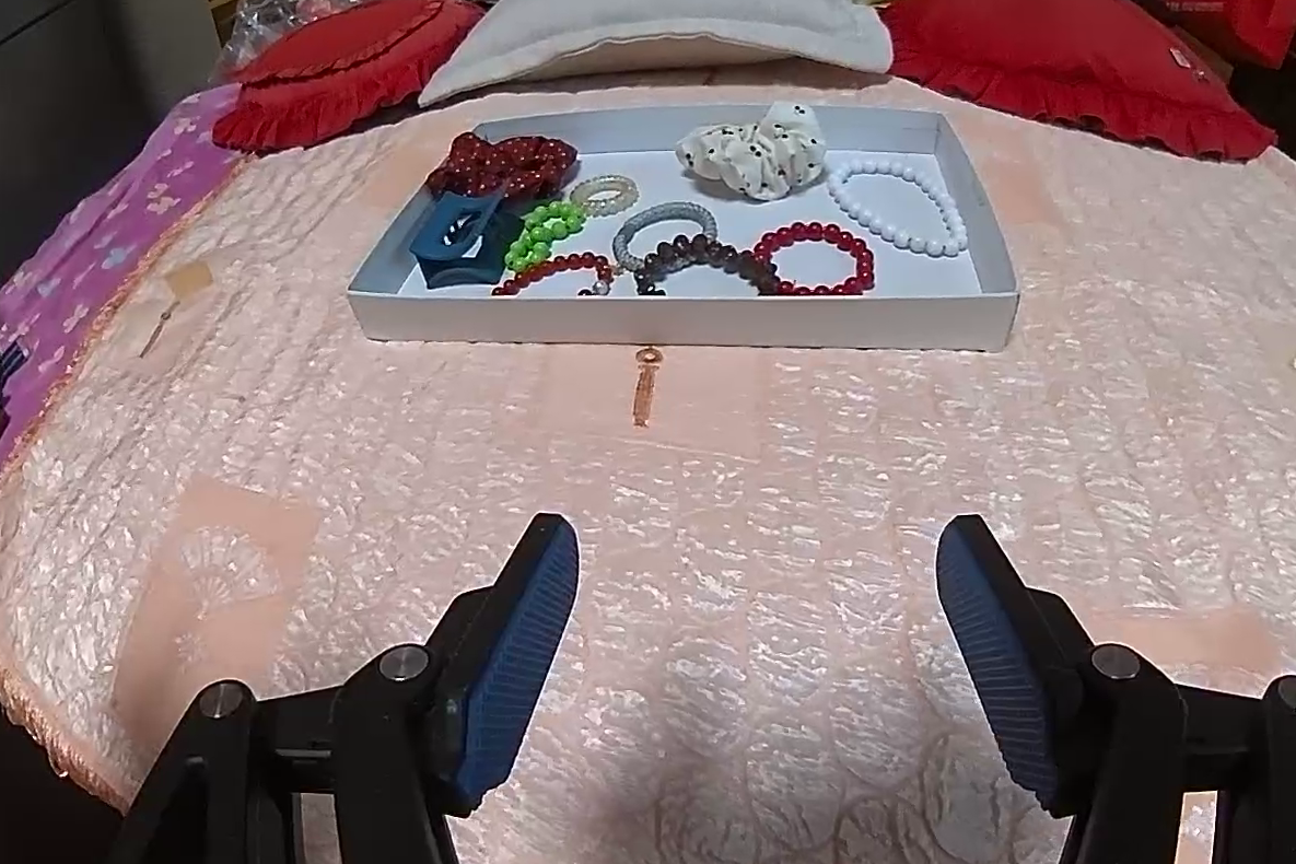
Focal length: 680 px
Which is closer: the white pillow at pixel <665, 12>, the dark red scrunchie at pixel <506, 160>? dark red scrunchie
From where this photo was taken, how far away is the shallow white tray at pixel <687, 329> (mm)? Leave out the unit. 311
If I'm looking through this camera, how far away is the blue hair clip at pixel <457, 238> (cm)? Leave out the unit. 36.1
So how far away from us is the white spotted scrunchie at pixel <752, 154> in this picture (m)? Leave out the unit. 0.385
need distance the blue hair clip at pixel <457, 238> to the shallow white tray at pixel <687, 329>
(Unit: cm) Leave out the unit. 15.8
